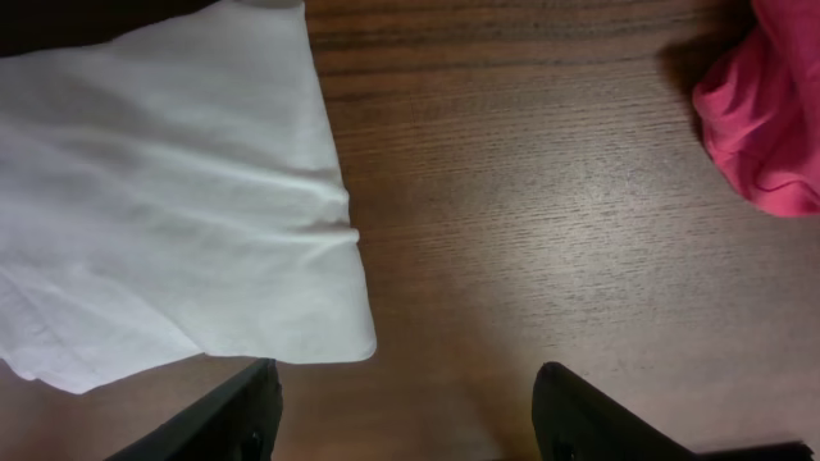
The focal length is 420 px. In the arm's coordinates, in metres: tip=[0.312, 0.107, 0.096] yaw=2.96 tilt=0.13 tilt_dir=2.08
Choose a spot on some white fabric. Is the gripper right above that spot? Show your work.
White fabric: pixel (181, 254)
Spot straight below the gripper: (387, 187)
Gap right in the picture ≈ -0.096 m
Gap up in the picture ≈ -0.029 m
Picture right, in the arm's axes = (cos(yaw), sin(yaw)) = (cos(2.96), sin(2.96)) = (-0.984, 0.181)
Picture up, in the arm's axes = (-sin(yaw), cos(yaw)) = (-0.181, -0.984)
Move = gap right * picture right + gap up * picture up = -0.096 * (-0.984, 0.181) + (-0.029) * (-0.181, -0.984) = (0.100, 0.011) m
New position = tip + move = (0.312, 0.107) + (0.100, 0.011) = (0.412, 0.118) m
Length of the move = sqrt(0.100^2 + 0.011^2) = 0.101 m
Lined up (within 0.02 m)? 0.101 >= 0.02, so no
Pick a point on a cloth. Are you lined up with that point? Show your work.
Cloth: pixel (759, 90)
Spot straight below the gripper: (387, 187)
Gap right in the picture ≈ 0.139 m
Gap up in the picture ≈ 0.045 m
Picture right, in the arm's axes = (cos(yaw), sin(yaw)) = (cos(2.96), sin(2.96)) = (-0.984, 0.181)
Picture up, in the arm's axes = (-sin(yaw), cos(yaw)) = (-0.181, -0.984)
Move = gap right * picture right + gap up * picture up = 0.139 * (-0.984, 0.181) + 0.045 * (-0.181, -0.984) = (-0.145, -0.019) m
New position = tip + move = (0.312, 0.107) + (-0.145, -0.019) = (0.167, 0.088) m
Length of the move = sqrt((-0.145)^2 + (-0.019)^2) = 0.146 m
Lined up (within 0.02 m)? 0.146 >= 0.02, so no
